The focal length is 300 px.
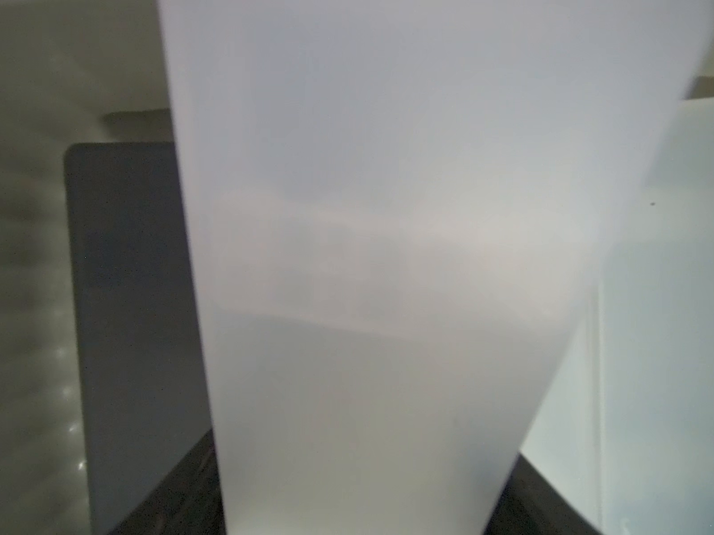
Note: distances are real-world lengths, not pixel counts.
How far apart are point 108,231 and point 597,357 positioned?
218mm

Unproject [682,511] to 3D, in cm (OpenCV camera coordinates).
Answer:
(15.1, 10.7, 14.7)

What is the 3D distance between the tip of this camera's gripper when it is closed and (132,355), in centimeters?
9.0

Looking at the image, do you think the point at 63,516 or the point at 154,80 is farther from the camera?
the point at 63,516

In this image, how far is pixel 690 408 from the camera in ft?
0.474

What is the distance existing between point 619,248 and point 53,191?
265 millimetres

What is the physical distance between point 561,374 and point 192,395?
165 millimetres

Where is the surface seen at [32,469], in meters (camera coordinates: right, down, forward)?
(-0.151, 0.088, 0.134)

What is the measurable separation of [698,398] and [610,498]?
0.059 metres

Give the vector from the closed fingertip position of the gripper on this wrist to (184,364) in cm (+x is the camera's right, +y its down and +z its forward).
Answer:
(-6.6, -1.3, 2.3)

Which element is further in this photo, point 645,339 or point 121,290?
point 645,339

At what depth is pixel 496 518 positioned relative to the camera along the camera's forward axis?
0.063 m

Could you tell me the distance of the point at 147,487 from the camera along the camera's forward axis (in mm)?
122

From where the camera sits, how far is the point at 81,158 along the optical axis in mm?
112

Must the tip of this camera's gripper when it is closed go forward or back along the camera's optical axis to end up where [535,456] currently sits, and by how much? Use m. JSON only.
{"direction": "forward", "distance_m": 0.053}

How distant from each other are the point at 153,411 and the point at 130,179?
8.7 centimetres

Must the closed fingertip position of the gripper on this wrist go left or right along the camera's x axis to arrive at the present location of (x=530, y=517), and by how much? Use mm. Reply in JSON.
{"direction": "right", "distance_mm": 37}

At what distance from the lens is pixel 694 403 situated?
14.4cm

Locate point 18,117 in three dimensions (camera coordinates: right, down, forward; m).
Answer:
(-0.128, -0.053, 0.107)

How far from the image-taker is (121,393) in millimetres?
118

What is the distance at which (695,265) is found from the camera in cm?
13.9

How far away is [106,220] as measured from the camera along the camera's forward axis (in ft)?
0.370

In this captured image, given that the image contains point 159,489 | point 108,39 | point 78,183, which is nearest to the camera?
point 159,489

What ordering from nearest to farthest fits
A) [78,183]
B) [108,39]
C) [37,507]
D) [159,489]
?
[159,489] < [108,39] < [78,183] < [37,507]

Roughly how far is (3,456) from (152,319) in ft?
0.303

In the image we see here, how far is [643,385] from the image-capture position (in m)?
0.146
